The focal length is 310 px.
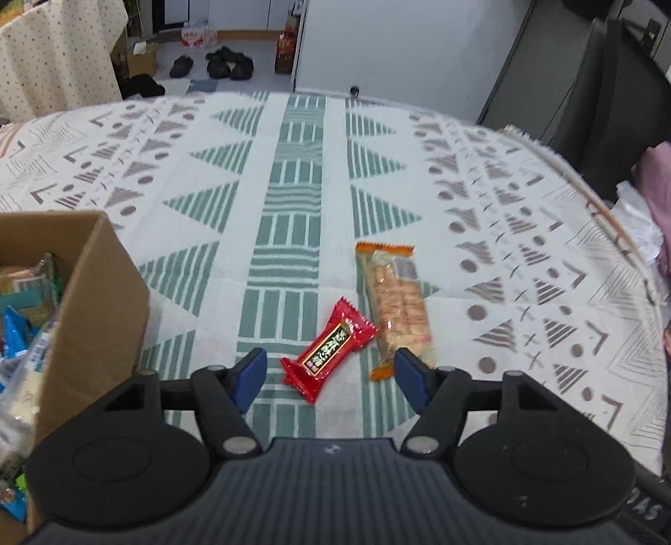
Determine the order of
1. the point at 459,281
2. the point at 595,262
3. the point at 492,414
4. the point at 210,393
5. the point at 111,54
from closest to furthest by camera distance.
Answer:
1. the point at 210,393
2. the point at 492,414
3. the point at 459,281
4. the point at 595,262
5. the point at 111,54

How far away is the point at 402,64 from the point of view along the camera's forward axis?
1.115 meters

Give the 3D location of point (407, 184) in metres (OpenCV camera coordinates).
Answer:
(0.082, -0.102, 0.321)

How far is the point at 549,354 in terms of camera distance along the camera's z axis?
23.0cm

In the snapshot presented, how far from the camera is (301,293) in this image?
9.02 inches

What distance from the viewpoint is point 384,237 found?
0.273m

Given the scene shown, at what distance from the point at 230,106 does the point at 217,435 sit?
0.433 m

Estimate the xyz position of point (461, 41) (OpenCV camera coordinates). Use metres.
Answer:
(0.569, -1.039, 0.977)

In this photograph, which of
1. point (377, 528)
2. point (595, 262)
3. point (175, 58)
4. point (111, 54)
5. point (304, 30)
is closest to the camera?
point (377, 528)

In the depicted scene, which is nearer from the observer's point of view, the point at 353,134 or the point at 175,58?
the point at 353,134

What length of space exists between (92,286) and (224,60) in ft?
5.993

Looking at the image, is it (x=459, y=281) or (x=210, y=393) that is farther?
(x=459, y=281)

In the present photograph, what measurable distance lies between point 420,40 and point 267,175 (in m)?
1.233

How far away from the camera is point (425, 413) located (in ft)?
0.239

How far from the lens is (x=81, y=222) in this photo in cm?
12.5

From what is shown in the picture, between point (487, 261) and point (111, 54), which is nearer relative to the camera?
point (487, 261)

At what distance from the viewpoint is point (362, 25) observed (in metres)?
0.964

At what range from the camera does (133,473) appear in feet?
0.141

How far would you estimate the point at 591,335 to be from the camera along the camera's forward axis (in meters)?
0.244

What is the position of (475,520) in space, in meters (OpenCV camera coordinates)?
(0.024, 0.041, 0.037)

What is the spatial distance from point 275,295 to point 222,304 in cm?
3.9

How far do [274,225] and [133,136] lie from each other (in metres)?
0.262

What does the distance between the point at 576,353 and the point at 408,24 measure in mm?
1338
